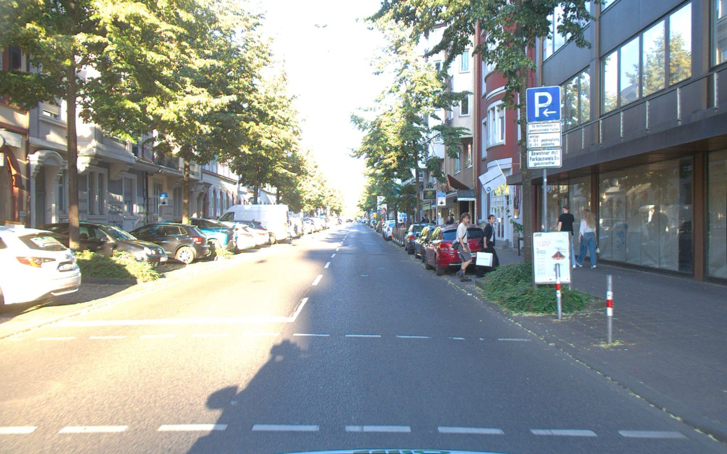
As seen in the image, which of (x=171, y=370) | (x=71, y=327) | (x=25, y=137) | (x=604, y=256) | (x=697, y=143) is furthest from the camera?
(x=25, y=137)

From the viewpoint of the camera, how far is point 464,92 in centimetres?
3660

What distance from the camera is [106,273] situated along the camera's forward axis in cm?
1573

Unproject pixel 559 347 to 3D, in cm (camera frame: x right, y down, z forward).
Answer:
(248, 154, 797)

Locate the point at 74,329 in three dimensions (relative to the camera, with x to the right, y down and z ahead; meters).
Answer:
(-4.39, 1.51, 9.09)

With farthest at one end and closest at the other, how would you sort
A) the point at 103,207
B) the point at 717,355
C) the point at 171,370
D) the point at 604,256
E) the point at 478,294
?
the point at 103,207 → the point at 604,256 → the point at 478,294 → the point at 717,355 → the point at 171,370

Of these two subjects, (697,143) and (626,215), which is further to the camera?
(626,215)

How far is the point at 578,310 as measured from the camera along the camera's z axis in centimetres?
1049

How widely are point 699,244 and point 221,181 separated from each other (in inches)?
1805

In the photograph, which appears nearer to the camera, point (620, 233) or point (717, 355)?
point (717, 355)

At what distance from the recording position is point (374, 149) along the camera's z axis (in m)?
34.9

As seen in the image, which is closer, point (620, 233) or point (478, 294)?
point (478, 294)

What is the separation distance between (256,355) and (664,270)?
1208cm

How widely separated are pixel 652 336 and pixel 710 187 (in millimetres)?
6802

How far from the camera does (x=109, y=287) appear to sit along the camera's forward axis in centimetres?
1475

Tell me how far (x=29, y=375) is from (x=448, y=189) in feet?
122

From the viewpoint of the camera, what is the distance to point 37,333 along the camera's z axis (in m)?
8.77

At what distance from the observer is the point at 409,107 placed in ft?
118

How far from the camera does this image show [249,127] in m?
26.0

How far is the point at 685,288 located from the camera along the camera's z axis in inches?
489

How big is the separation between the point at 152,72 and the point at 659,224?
14.1 metres

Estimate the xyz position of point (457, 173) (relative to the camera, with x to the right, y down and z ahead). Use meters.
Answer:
(6.66, -3.55, 46.19)

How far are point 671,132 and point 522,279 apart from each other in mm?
4099
